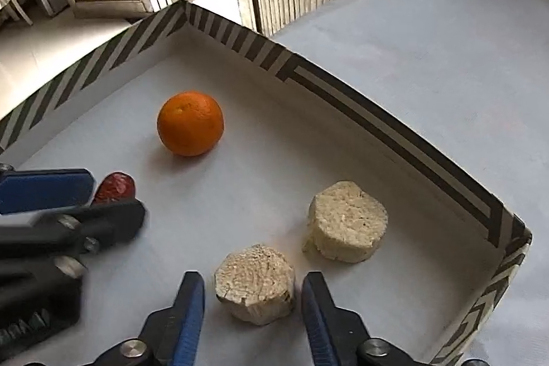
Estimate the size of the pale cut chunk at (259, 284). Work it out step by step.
Real size ≈ 2.7 cm
Opposite edges: (218, 299), (294, 272)
Apparent size = √((294 - 218)² + (299 - 272)²) = 81 px
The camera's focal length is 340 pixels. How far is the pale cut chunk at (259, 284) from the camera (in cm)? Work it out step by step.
Distance = focal length × real size / apparent size = 340 × 2.7 / 81 = 11.3 cm
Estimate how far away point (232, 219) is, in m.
0.148
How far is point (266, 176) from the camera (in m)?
0.156
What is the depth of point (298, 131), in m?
0.164
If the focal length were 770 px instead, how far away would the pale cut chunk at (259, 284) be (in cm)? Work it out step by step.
Distance = focal length × real size / apparent size = 770 × 2.7 / 81 = 25.7 cm
